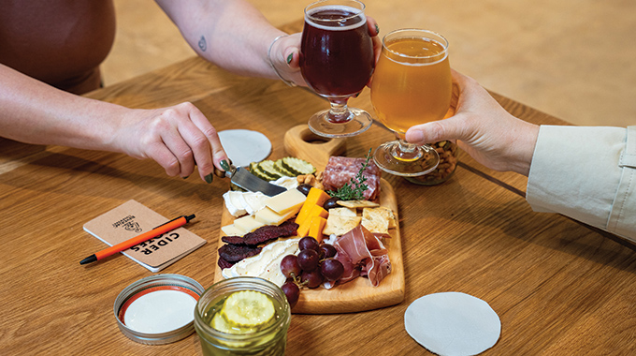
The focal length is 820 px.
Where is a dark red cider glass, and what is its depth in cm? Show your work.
Position in the image: (337, 52)
Endpoints: (332, 7), (340, 96)
Size in pixels = sqrt((340 - 332)^2 + (96 - 7)^2) = 89 px
Physical size: about 9.2 cm
Depth = focal length * physical size / size in pixels = 820 * 9.2 / 89 = 84.8 cm
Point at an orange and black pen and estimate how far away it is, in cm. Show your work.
Position in the image: (138, 239)
Endpoints: (79, 263), (194, 215)
Size in pixels = sqrt((194 - 79)^2 + (263 - 215)^2) = 125 px
Physical size: about 13.5 cm
Depth = focal length * physical size / size in pixels = 820 * 13.5 / 125 = 88.6 cm
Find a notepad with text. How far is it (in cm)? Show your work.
Position in the image: (138, 225)
Endpoints: (93, 218), (191, 251)
Size in pixels = sqrt((191 - 93)^2 + (251 - 218)^2) = 103 px
Physical size: about 11.2 cm
Depth = focal length * physical size / size in pixels = 820 * 11.2 / 103 = 89.2 cm
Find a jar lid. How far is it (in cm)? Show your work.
Position in the image: (158, 308)
Endpoints: (117, 322), (203, 291)
Size in pixels = sqrt((203 - 117)^2 + (322 - 291)^2) = 91 px
Physical size: about 9.0 cm
Depth = focal length * physical size / size in pixels = 820 * 9.0 / 91 = 81.1 cm
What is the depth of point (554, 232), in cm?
91.6
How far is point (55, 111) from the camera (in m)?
0.98
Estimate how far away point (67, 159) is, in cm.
103.8
